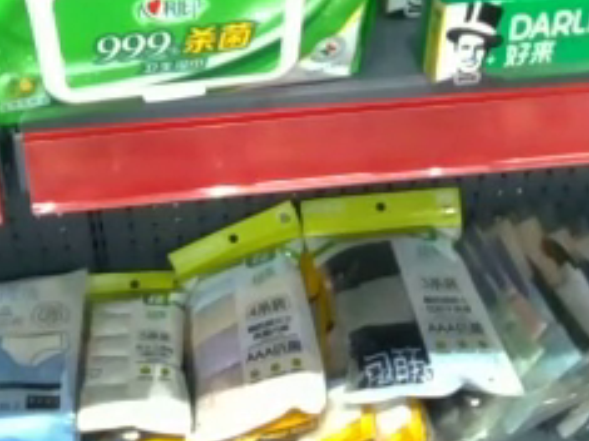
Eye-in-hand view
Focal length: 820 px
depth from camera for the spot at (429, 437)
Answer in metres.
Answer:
0.699 metres
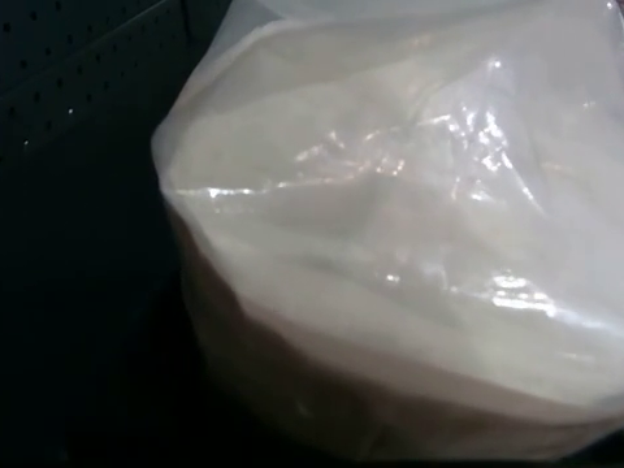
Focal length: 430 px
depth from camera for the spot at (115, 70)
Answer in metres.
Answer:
0.384 metres
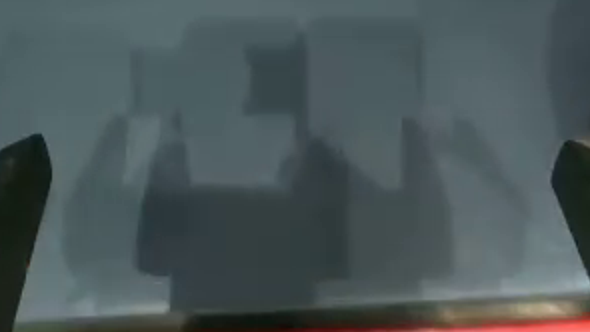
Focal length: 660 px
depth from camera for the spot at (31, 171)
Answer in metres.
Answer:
0.118 metres
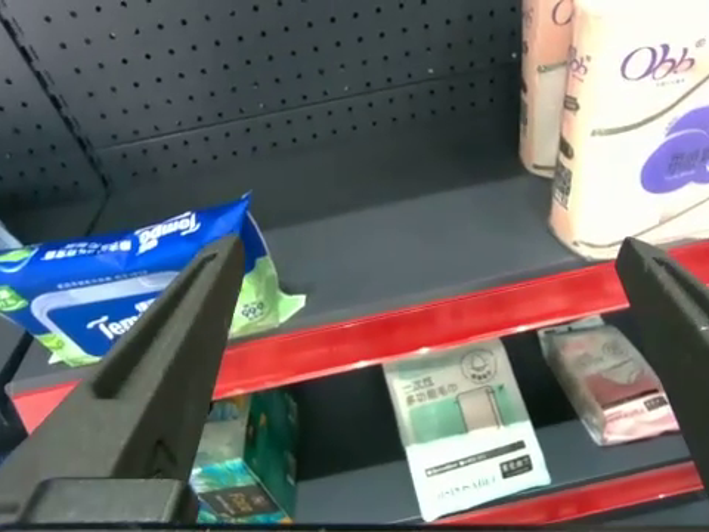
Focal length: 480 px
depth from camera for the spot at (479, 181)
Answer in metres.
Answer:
0.477 metres
